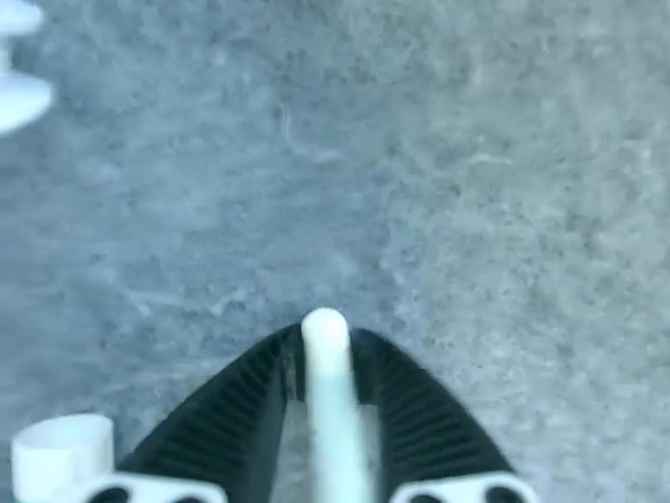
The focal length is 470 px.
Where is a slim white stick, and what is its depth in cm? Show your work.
Location: (342, 481)
Endpoints: (308, 408), (357, 404)
Apparent size = √((357 - 308)² + (408 - 404)²) = 49 px
Physical size ≈ 1.2 cm
Depth = focal length · physical size / apparent size = 470 · 1.2 / 49 = 11.5 cm
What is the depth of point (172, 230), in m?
0.116
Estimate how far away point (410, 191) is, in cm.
12.0
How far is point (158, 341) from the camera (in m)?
0.118
